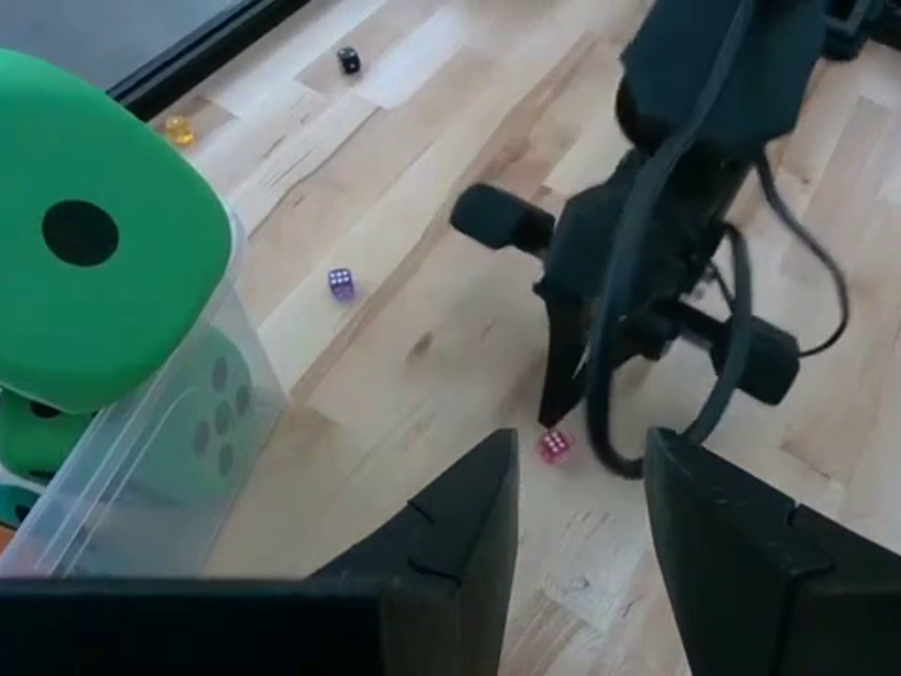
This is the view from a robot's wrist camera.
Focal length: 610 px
If the photo were rotated 90 degrees counterclockwise, would the tiny purple die @ (x=340, y=275) appear below or above the small translucent pink die @ (x=552, y=444)?
Answer: below
If the photo is trimmed a little at a time from the bottom, which of the tiny purple die @ (x=340, y=275) or the small translucent pink die @ (x=552, y=444) gets cut off first?
Answer: the small translucent pink die
Suppose the tiny purple die @ (x=340, y=275) got nudged directly toward the small translucent pink die @ (x=552, y=444). Would it move to the left or right in the image?
Answer: right
